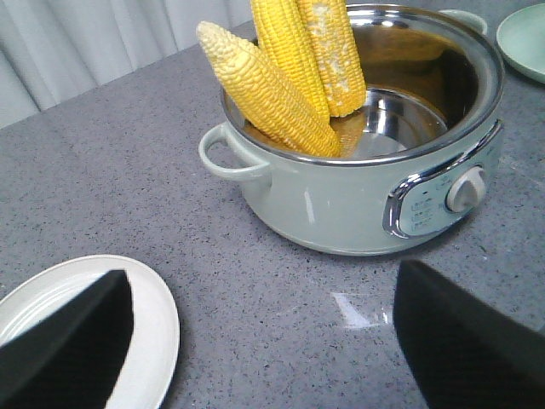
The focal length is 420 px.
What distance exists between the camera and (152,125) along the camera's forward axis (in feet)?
1.945

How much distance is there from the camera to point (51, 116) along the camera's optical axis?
2.127 ft

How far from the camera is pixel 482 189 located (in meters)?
0.313

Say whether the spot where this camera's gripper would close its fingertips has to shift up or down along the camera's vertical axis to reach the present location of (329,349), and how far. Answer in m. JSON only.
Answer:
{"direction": "down", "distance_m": 0.101}

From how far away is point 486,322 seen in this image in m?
0.085

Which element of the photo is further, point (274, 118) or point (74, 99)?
point (74, 99)

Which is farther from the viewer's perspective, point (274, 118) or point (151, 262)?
point (151, 262)

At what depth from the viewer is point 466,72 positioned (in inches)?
14.50

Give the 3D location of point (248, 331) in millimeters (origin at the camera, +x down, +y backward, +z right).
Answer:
(124, -367, -13)

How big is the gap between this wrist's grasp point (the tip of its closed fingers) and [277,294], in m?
0.274

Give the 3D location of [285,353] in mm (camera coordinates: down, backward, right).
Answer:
(136, -349, 19)

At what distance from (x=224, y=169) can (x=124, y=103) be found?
380mm

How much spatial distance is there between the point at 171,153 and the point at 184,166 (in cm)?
3.4

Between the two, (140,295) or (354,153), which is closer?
(140,295)

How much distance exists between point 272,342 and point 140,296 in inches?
5.04

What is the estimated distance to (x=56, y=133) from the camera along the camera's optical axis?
616mm

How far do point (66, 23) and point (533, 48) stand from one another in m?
0.646

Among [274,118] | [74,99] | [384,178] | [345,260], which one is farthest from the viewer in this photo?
[74,99]

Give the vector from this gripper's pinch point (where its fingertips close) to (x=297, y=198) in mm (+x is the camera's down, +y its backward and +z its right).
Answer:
(-22, -215, 27)

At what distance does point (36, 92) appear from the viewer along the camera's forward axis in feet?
2.143

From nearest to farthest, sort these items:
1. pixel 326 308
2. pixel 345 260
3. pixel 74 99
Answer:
pixel 326 308 < pixel 345 260 < pixel 74 99

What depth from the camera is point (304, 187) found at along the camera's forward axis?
0.323 m

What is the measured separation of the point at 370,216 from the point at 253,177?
0.096 meters

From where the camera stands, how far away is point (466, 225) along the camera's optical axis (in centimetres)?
40.2

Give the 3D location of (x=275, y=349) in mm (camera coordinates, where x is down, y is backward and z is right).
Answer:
(134, -352, 10)

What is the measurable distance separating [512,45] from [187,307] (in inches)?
20.45

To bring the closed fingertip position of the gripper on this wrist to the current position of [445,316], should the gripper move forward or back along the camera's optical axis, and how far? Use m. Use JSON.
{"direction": "back", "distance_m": 0.027}
